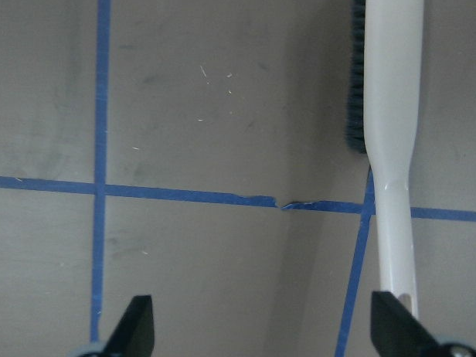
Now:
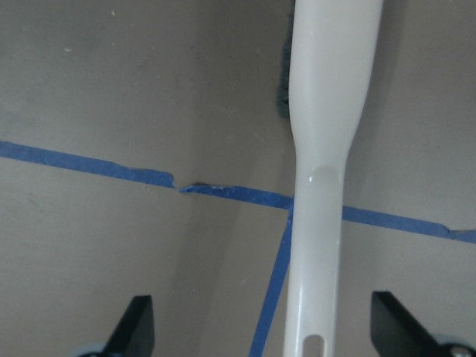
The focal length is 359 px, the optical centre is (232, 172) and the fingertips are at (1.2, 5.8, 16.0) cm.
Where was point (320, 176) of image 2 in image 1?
[392, 188]
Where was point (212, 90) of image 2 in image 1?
[300, 135]
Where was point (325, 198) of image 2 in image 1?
[398, 203]
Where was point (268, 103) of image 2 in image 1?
[340, 139]
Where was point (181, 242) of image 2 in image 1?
[284, 246]
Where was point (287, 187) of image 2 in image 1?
[358, 197]
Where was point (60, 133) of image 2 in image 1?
[196, 177]
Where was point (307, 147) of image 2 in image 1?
[381, 169]
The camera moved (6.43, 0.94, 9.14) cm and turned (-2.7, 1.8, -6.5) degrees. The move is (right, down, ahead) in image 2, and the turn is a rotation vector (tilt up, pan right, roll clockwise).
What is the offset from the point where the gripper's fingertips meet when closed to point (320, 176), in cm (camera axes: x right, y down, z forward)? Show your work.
In image 1: (392, 188)
Lens distortion: small
Without the rotation = (392, 188) rotated by (2.7, -1.8, 6.5) degrees = (377, 188)
Parallax in x = 377 - 320 = 57 px
Pixels from centre = 377 - 232 = 145 px
Depth = (focal length × move right - pixels from centre × move ahead) / parallax = (359 × 6.43 - 145 × 9.14) / 57 = (2308.37 - 1325.3) / 57 = 983.07 / 57 = 17.2 cm
Right of the camera = (x - centre x) × depth / focal length = (320 - 232) × 17.2 / 359 = 4.2 cm
Down from the camera = (y - centre y) × depth / focal length = (176 - 172) × 17.2 / 359 = 0.2 cm
From the fingertips = (right, down, depth) - fingertips = (4.2, 0.2, 17.2) - (1.2, 5.8, 16.0) = (3.0, -5.6, 1.2) cm
Would closing now pinch that exact spot? no
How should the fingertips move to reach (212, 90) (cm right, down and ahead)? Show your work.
In image 1: (300, 135)
Lens distortion: small
Without the rotation = (300, 135) rotated by (2.7, -1.8, 6.5) degrees = (293, 125)
Parallax in x = 293 - 212 = 81 px
Pixels from centre = 293 - 232 = 61 px
Depth = (focal length × move right - pixels from centre × move ahead) / parallax = (359 × 6.43 - 61 × 9.14) / 81 = (2308.37 - 557.54) / 81 = 1750.83 / 81 = 21.6 cm
Right of the camera = (x - centre x) × depth / focal length = (212 - 232) × 21.6 / 359 = -1.2 cm
Down from the camera = (y - centre y) × depth / focal length = (90 - 172) × 21.6 / 359 = -4.9 cm
From the fingertips = (right, down, depth) - fingertips = (-1.2, -4.9, 21.6) - (1.2, 5.8, 16.0) = (-2.4, -10.7, 5.6) cm
Would closing now pinch that exact spot? no
